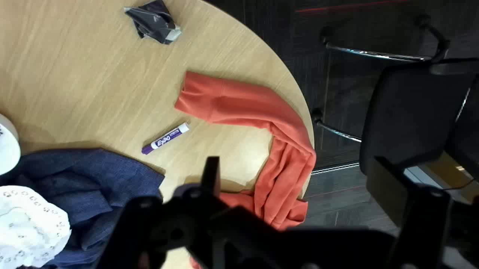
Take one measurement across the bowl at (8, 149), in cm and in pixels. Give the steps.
Actual size ≈ 9.2 cm
Edges: (10, 120), (10, 170)
Apparent size = 170 - 120 = 50 px
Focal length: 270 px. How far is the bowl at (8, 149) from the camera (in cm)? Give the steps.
Depth = focal length × actual size / apparent size = 270 × 9.2 / 50 = 49.7 cm
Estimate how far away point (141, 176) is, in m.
0.648
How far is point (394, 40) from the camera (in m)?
1.518
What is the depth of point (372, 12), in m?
1.416
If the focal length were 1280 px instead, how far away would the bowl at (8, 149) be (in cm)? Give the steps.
Depth = focal length × actual size / apparent size = 1280 × 9.2 / 50 = 235.5 cm
